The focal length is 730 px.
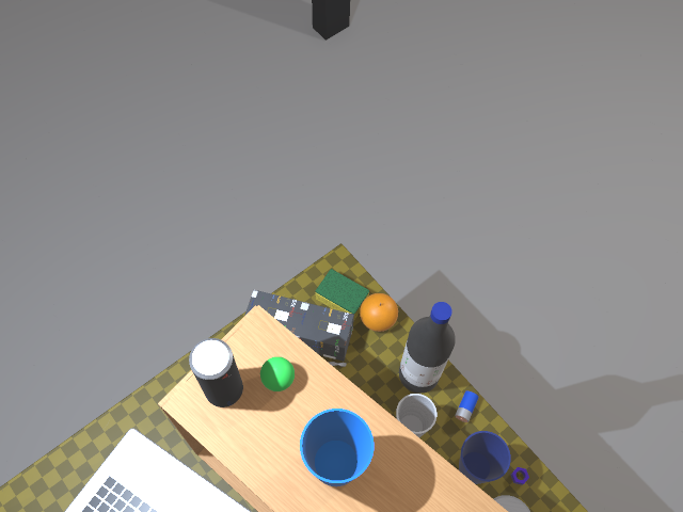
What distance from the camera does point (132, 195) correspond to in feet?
7.583

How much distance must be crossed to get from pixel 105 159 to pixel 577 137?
1.563 m

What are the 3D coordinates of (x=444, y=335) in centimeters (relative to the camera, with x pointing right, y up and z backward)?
(16.1, -12.4, -114.4)

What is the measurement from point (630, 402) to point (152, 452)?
137.0 centimetres

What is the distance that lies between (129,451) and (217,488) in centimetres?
16.8

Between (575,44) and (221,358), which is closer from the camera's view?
(221,358)

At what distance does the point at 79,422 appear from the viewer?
198.4 cm

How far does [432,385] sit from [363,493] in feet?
1.303

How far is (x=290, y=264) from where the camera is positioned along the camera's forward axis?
2.212m

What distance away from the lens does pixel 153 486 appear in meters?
1.244

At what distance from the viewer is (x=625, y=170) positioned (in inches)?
94.03

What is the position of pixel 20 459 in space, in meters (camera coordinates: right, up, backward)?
(-0.850, -0.539, -1.937)

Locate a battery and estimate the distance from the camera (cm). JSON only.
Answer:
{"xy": [466, 406], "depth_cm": 130.2}

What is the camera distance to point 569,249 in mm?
2252

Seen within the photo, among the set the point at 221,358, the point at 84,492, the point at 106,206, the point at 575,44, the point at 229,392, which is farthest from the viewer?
the point at 575,44

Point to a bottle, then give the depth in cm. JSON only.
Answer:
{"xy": [427, 350], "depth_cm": 116.1}

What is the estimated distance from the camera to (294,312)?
1.330 metres

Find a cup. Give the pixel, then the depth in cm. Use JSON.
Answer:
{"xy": [416, 413], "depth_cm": 130.3}

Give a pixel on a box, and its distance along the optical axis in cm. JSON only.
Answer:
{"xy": [310, 322], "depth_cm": 132.1}

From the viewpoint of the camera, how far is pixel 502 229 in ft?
7.476

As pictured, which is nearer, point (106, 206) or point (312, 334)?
point (312, 334)
